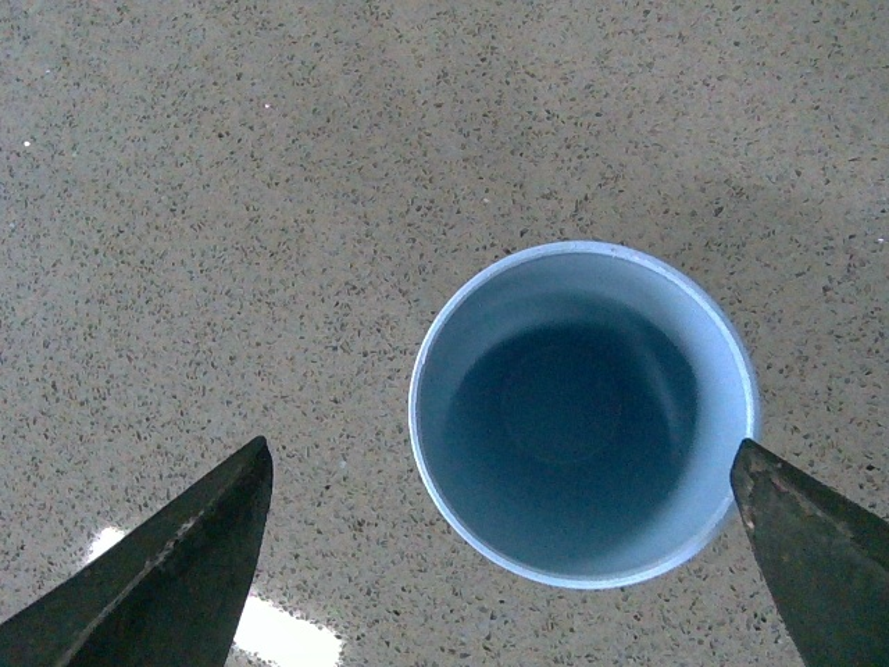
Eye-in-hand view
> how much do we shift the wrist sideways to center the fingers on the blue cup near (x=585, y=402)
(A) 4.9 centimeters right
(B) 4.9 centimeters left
(A)
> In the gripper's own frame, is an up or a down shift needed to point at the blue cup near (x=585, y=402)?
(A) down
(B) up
(A)
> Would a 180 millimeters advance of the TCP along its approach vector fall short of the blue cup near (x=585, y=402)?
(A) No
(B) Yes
(A)
